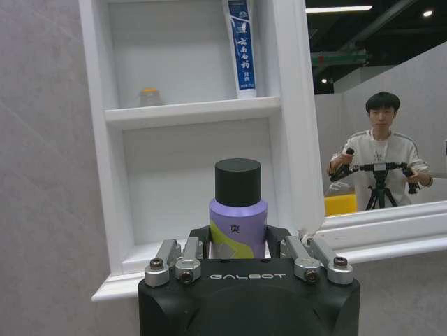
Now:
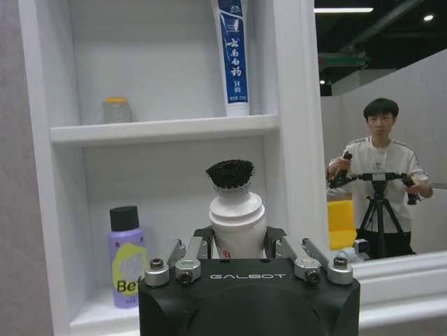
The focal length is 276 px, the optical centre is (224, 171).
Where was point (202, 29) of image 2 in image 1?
[216, 31]
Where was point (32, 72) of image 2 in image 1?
[91, 68]
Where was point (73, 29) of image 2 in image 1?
[113, 35]
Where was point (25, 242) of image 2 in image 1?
[77, 208]
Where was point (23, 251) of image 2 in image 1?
[76, 216]
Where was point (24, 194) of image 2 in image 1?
[75, 170]
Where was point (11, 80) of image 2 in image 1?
[64, 77]
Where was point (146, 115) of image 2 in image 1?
[172, 103]
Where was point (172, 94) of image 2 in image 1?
[193, 85]
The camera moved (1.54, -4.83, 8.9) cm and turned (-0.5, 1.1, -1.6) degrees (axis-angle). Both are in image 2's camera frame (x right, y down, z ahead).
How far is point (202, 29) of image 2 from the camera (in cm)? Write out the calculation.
Same point in image 1: (216, 31)
Lens distortion: small
Corrected for the turn = (216, 31) rotated by (0.5, -1.1, 1.6) degrees = (215, 28)
Shift in x = 215 - 202 = 13 px
Pixels from centre = 215 - 224 = -9 px
Depth = (focal length * move right - pixels from centre * move ahead) / shift = (276 * 1.54 - (-9) * 8.9) / 13 = (425.04 - (-80.1)) / 13 = 505.14 / 13 = 38.9 cm
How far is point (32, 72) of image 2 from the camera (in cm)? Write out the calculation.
Same point in image 1: (91, 68)
Lens distortion: small
Corrected for the turn = (91, 68) rotated by (0.5, -1.1, 1.6) degrees = (87, 60)
Shift in x = 87 - 32 = 55 px
Pixels from centre = 87 - 224 = -137 px
Depth = (focal length * move right - pixels from centre * move ahead) / shift = (276 * 1.54 - (-137) * 8.9) / 55 = (425.04 - (-1219.3)) / 55 = 1644.34 / 55 = 29.9 cm
